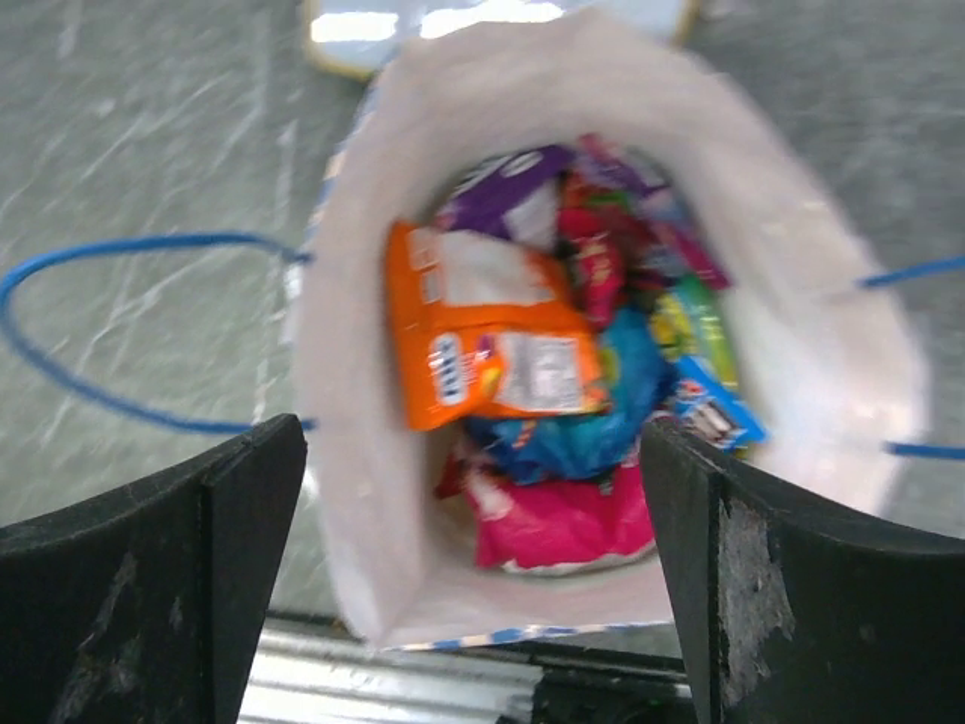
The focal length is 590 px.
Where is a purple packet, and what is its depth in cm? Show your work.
Position in the image: (507, 199)
Opposite edges: (463, 179), (557, 199)
Size in the image = sqrt((557 - 463)^2 + (199 - 179)^2) = 96 px
Actual size ≈ 6.7 cm
Distance from the camera = focal length * actual size / size in the image = 590 * 6.7 / 96 = 41.2 cm
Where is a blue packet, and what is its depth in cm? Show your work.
Position in the image: (704, 406)
Opposite edges: (679, 378), (744, 445)
Size in the image = sqrt((744 - 679)^2 + (445 - 378)^2) = 93 px
Actual size ≈ 5.3 cm
Distance from the camera = focal length * actual size / size in the image = 590 * 5.3 / 93 = 33.6 cm
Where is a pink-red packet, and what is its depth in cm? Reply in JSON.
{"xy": [554, 527], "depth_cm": 36.7}
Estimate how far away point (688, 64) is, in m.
0.246
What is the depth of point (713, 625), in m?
0.102
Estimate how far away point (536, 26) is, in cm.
26.2
